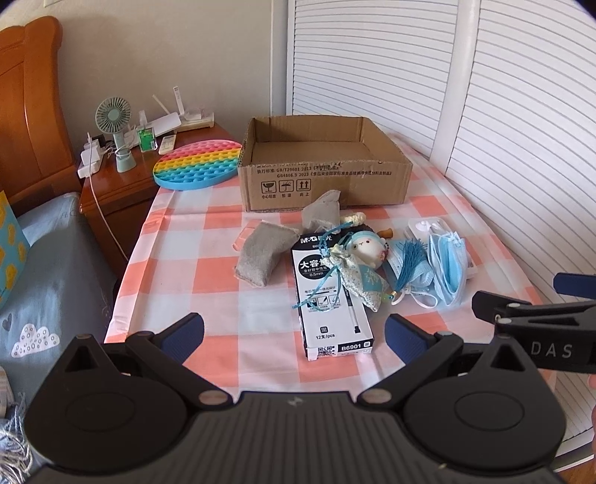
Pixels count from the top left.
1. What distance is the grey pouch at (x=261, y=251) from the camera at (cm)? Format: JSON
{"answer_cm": 31.7}
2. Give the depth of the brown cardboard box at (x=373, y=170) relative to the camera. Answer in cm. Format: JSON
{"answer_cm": 37.5}
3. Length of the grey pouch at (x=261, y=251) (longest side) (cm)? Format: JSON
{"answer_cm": 8.1}
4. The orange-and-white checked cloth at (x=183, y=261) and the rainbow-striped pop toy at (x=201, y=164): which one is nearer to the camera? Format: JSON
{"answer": "orange-and-white checked cloth"}
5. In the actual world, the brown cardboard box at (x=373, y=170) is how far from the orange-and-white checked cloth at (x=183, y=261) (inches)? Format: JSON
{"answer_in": 11.4}
